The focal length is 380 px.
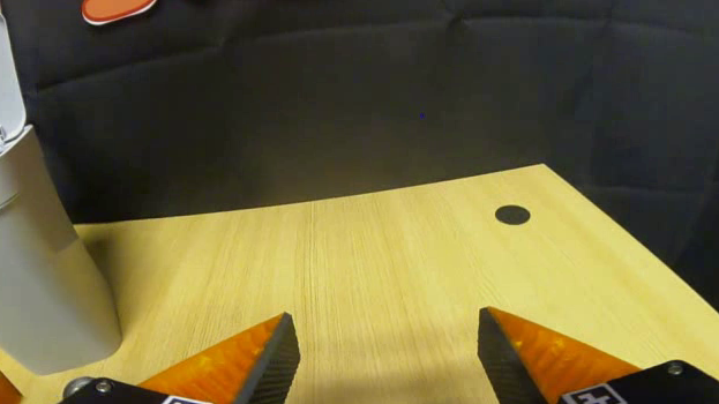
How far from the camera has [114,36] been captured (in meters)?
0.351

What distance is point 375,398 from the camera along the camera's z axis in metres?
0.324

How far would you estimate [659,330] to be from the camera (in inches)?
12.38

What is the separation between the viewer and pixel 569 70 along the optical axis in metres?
0.491

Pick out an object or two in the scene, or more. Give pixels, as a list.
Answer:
- bin (2,256)

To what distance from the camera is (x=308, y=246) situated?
519 millimetres

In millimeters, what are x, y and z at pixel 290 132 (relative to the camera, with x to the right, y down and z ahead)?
(-97, -108, 496)

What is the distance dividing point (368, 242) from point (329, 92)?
9.43 inches

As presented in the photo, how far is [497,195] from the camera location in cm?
57.0

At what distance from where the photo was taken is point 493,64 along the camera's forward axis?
468 mm

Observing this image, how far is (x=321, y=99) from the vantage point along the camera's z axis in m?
0.469

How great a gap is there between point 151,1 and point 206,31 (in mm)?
88

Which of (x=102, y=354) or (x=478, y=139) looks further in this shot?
(x=478, y=139)

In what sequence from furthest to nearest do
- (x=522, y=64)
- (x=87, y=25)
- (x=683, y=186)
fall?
(x=683, y=186) → (x=522, y=64) → (x=87, y=25)

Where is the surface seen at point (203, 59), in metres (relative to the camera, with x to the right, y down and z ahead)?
(-0.199, -0.196, 0.401)

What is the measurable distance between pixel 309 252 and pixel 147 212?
29.3 centimetres

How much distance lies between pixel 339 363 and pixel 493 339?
0.277 m

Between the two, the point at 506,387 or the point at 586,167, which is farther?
the point at 586,167
